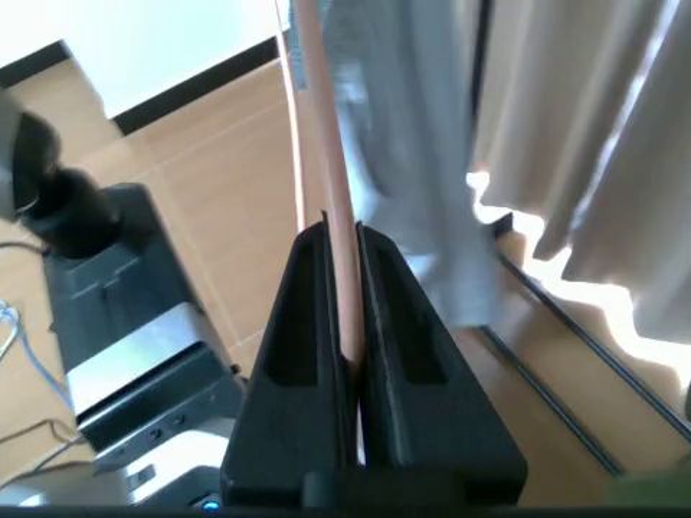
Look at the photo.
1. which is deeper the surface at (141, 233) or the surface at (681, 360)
The surface at (681, 360).
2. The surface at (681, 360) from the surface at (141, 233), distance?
1.061 m.
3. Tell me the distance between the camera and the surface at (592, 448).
0.946 m.
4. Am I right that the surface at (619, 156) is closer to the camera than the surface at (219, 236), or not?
Yes.
